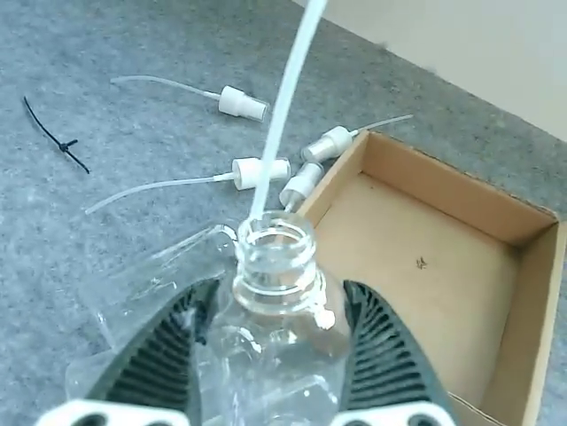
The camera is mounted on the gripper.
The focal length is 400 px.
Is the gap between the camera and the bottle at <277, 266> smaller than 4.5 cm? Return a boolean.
false

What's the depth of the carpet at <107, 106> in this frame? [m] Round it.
0.34

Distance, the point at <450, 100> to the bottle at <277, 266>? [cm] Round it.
38

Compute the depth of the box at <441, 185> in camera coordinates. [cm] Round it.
30

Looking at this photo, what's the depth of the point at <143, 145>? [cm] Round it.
32

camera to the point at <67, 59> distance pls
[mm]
375

